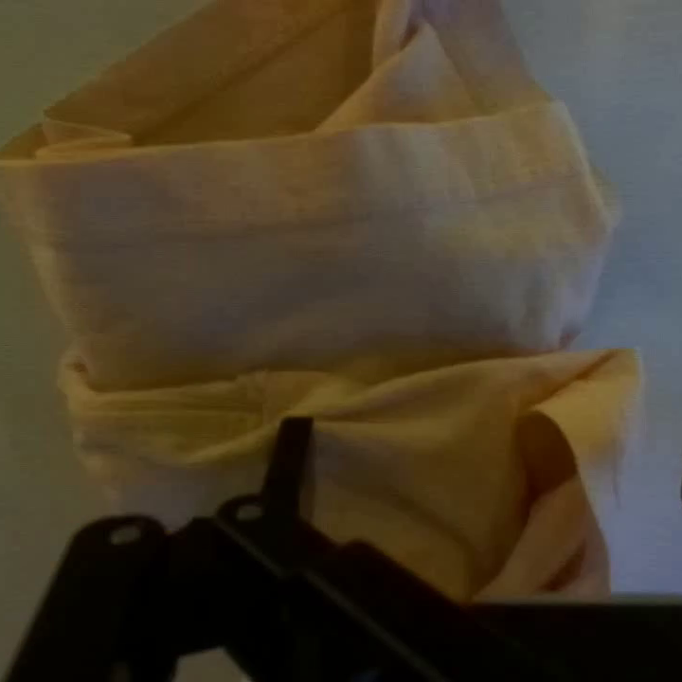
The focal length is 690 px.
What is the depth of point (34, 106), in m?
0.189
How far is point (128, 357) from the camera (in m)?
0.177
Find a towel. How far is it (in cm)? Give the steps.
Pixel: (307, 205)
Edge pixels: (49, 299), (590, 299)
Apparent size = 590 - 49 = 541 px
Physical size ≈ 14.5 cm
Distance = focal length * physical size / apparent size = 690 * 14.5 / 541 = 18.5 cm
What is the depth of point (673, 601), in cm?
9.8
